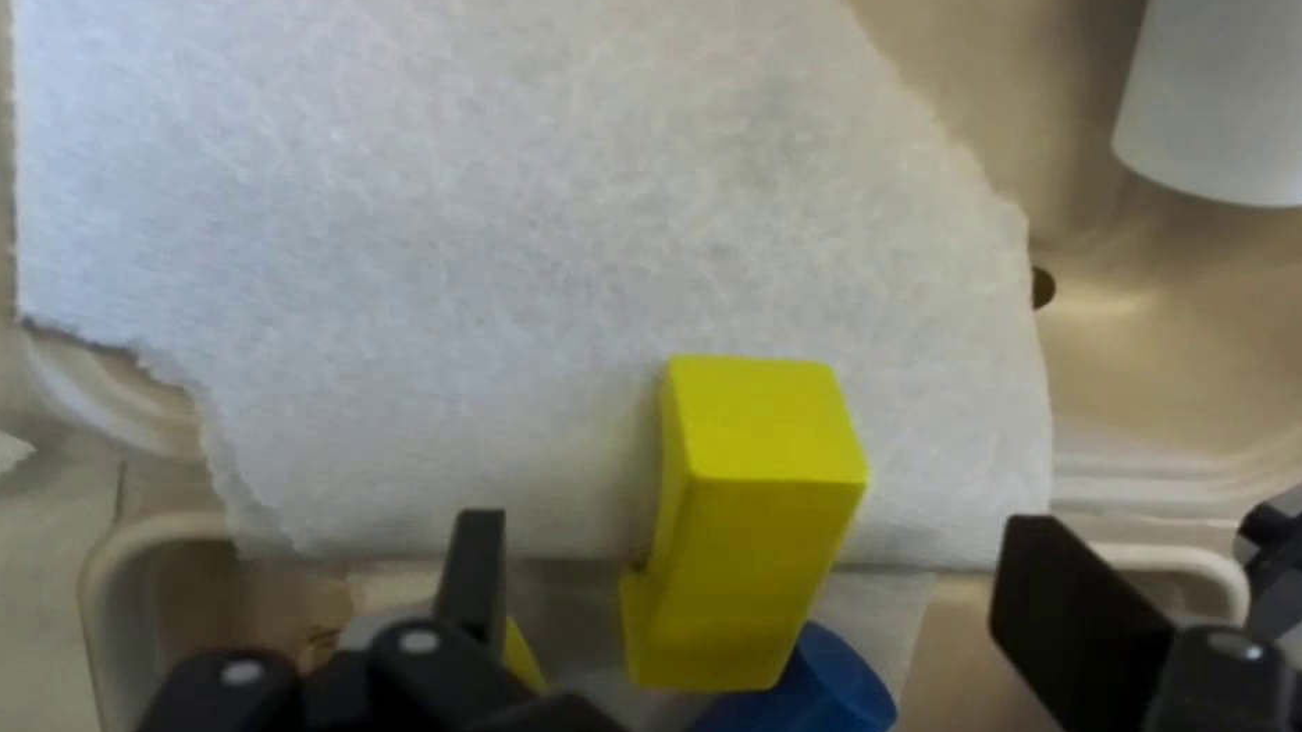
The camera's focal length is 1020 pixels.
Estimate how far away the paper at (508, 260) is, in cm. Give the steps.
Real size ≈ 17.6 cm
Opposite edges: (15, 260), (1027, 260)
Apparent size = 1027 - 15 = 1012 px
Depth = focal length × real size / apparent size = 1020 × 17.6 / 1012 = 17.7 cm
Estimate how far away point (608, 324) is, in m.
0.18
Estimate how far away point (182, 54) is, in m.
0.15
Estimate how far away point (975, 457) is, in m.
0.19
